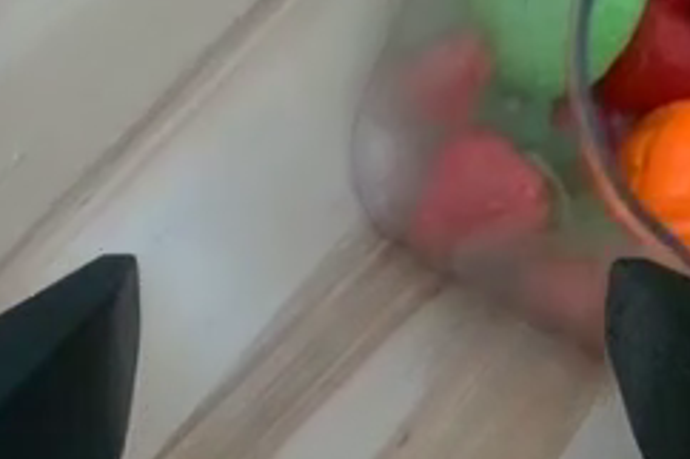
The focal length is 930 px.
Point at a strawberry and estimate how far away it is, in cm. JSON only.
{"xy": [486, 200], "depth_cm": 22.2}
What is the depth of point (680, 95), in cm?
24.7
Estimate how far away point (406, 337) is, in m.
0.239
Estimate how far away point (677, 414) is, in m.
0.091
